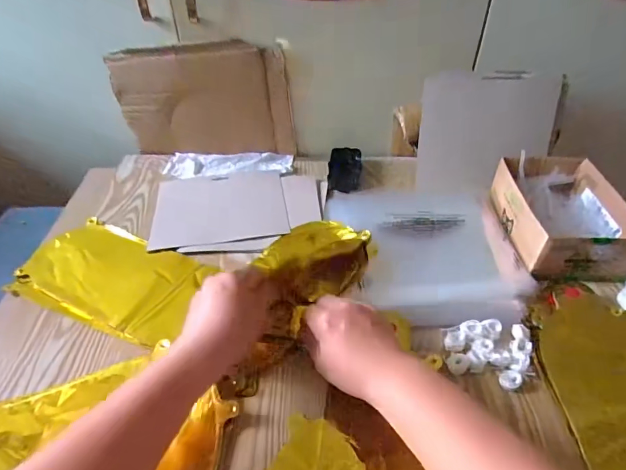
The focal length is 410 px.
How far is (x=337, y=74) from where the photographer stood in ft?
2.305

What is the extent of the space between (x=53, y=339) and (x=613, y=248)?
0.633 m

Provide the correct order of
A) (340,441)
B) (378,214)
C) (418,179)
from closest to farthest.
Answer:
(340,441) → (378,214) → (418,179)

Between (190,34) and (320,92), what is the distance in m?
0.224

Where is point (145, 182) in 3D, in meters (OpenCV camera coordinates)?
(-0.274, -0.086, 0.670)

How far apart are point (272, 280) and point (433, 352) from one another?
0.185 meters

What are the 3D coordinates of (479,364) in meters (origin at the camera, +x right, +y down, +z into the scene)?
(0.167, 0.129, 0.410)

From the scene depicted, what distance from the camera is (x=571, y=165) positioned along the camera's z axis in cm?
61.3

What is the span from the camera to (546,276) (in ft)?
1.593

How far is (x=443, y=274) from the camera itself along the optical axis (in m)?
0.511

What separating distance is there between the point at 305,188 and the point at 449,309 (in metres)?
0.295

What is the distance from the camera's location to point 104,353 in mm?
434

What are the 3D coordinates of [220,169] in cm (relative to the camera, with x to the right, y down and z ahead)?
(-15.9, -11.2, 70.3)

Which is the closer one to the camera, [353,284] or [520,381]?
[520,381]

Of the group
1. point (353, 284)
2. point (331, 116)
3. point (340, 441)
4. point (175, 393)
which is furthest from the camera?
point (331, 116)

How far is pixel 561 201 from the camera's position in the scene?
1.877 feet

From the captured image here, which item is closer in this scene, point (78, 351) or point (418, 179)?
point (78, 351)

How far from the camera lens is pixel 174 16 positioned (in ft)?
1.957

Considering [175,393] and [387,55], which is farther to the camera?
[387,55]

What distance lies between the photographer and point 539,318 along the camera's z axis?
1.505 feet

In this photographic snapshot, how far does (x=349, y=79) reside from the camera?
708mm

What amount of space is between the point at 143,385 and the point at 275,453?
0.139m

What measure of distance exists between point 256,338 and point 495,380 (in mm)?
241
